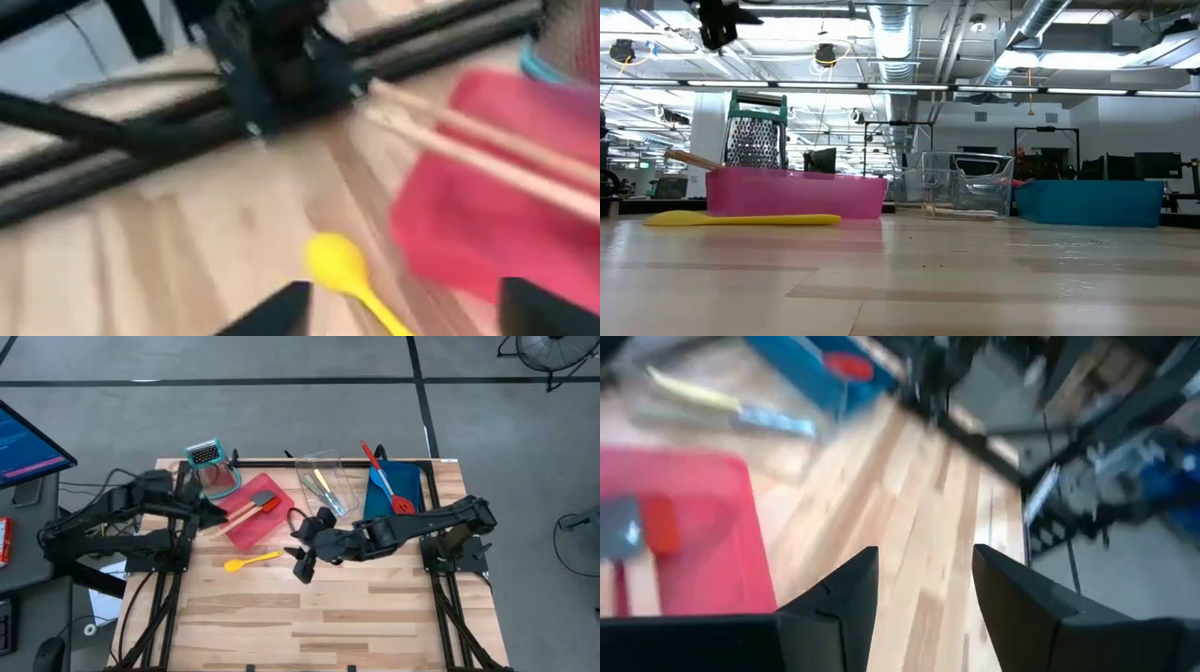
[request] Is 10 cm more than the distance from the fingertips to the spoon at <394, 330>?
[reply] no
